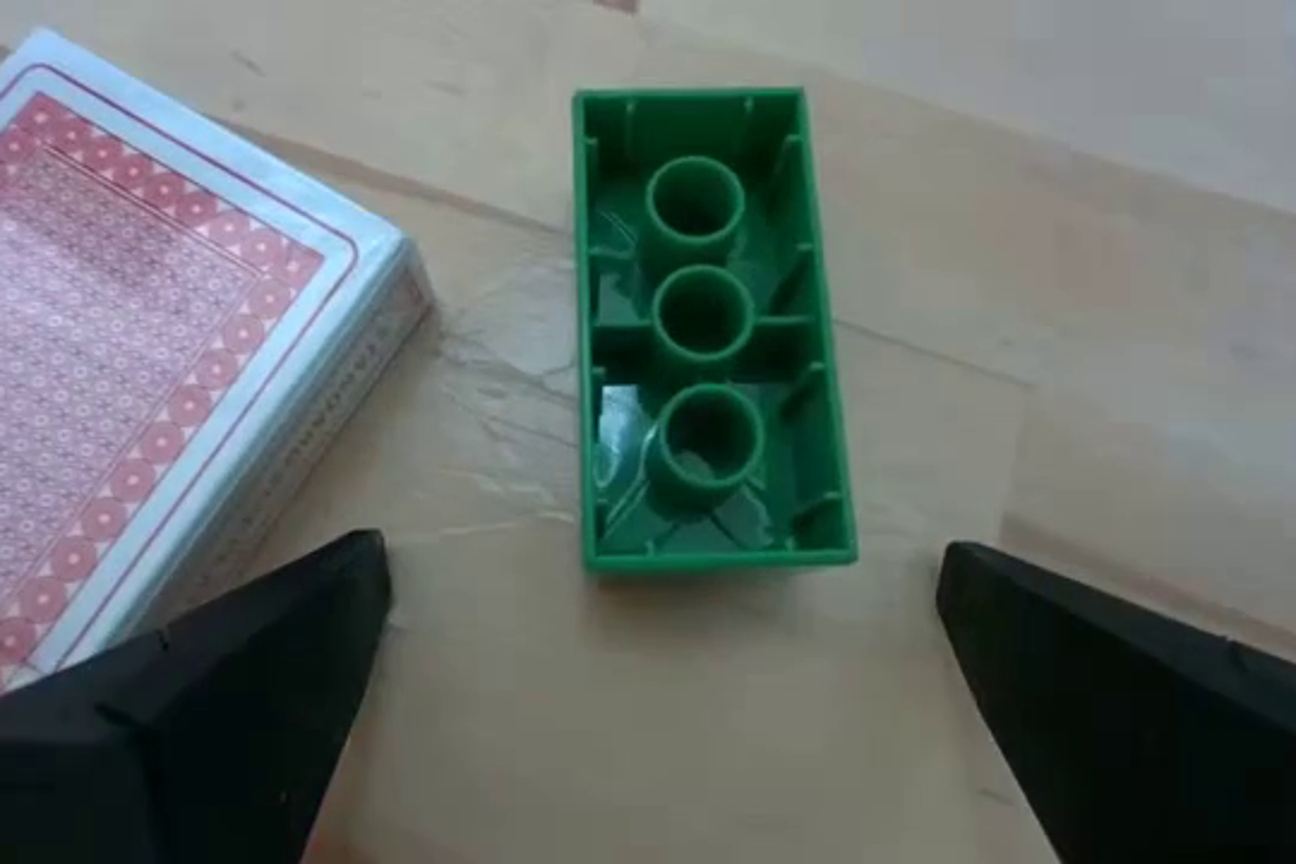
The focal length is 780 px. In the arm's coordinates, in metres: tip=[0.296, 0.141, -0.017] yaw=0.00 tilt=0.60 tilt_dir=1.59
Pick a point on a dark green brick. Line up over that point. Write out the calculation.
Dark green brick: at (714, 433)
Where the gripper would land: (669, 567)
Gap right in the image ≈ 0.006 m
Gap up in the image ≈ 0.017 m
Image right, in the arm's axes = (cos(yaw), sin(yaw)) = (cos(0.00), sin(0.00)) = (1.000, 0.000)
Image up, in the arm's axes = (-sin(yaw), cos(yaw)) = (0.000, 1.000)
Move = gap right × image right + gap up × image up = 0.006 × (1.000, 0.000) + 0.017 × (0.000, 1.000) = (0.006, 0.017) m
Goal = tip + move = (0.296, 0.141) + (0.006, 0.017) = (0.302, 0.158) m
Length of the move = √(0.006² + 0.017²) = 0.018 m
Lined up before the move (within 0.02 m)? 0.018 < 0.02, so yes
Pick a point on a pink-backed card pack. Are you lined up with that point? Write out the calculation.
Pink-backed card pack: at (92, 433)
Where the gripper would land: (669, 567)
Gap right in the image ≈ -0.069 m
Gap up in the image ≈ 0.014 m
Image right, in the arm's axes = (cos(yaw), sin(yaw)) = (cos(0.00), sin(0.00)) = (1.000, 0.000)
Image up, in the arm's axes = (-sin(yaw), cos(yaw)) = (0.000, 1.000)
Move = gap right × image right + gap up × image up = -0.069 × (1.000, 0.000) + 0.014 × (0.000, 1.000) = (-0.069, 0.014) m
Goal = tip + move = (0.296, 0.141) + (-0.069, 0.014) = (0.227, 0.155) m
Length of the move = √((-0.069)² + 0.014²) = 0.070 m
Lined up (within 0.02 m)? 0.070 ≥ 0.02, so no
